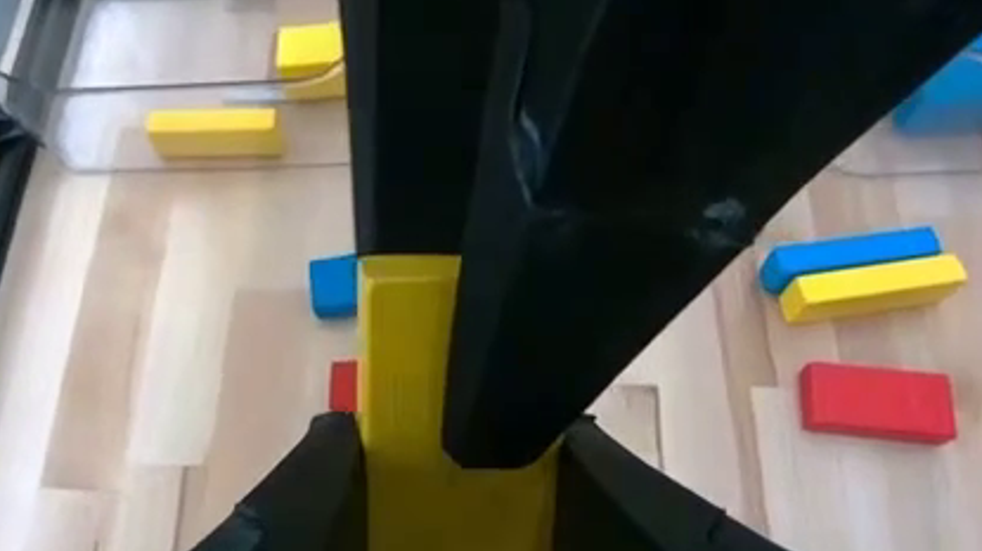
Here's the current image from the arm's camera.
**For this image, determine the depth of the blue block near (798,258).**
36.7cm.

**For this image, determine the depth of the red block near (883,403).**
34.5cm.

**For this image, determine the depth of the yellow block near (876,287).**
35.7cm.

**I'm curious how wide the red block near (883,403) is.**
3.1cm.

